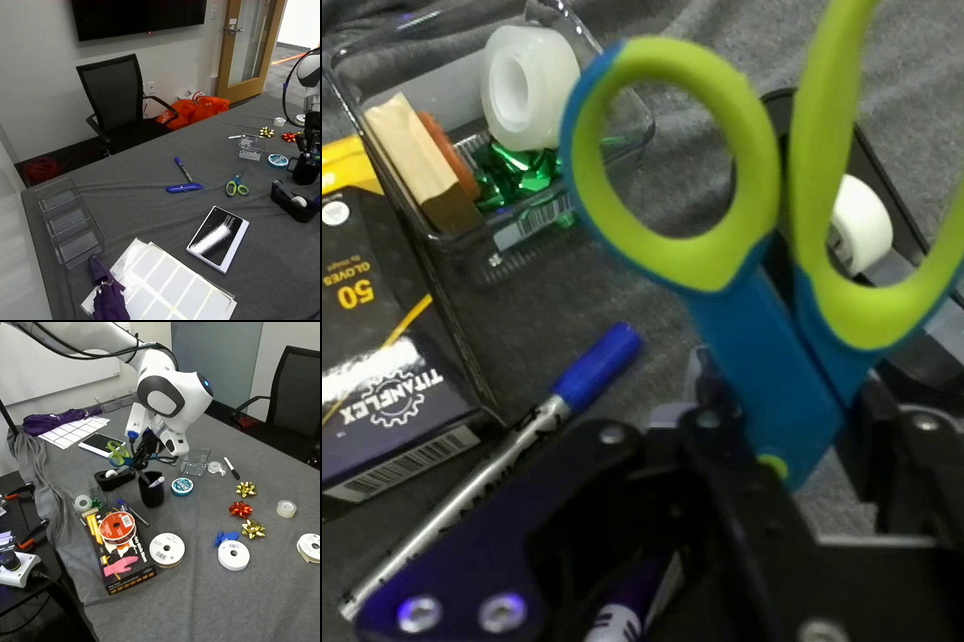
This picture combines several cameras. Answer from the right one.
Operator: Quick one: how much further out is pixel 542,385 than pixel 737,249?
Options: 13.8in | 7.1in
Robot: 7.1in
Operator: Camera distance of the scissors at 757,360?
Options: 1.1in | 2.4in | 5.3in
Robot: 5.3in
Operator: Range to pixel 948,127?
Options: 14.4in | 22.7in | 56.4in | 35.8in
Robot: 14.4in
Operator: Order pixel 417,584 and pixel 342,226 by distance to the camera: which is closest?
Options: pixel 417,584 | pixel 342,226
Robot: pixel 417,584
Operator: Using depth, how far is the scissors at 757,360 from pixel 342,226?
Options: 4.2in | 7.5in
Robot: 7.5in
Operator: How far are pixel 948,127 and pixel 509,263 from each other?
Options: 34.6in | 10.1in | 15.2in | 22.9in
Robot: 10.1in
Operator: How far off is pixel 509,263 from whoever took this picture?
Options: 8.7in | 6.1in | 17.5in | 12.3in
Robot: 12.3in
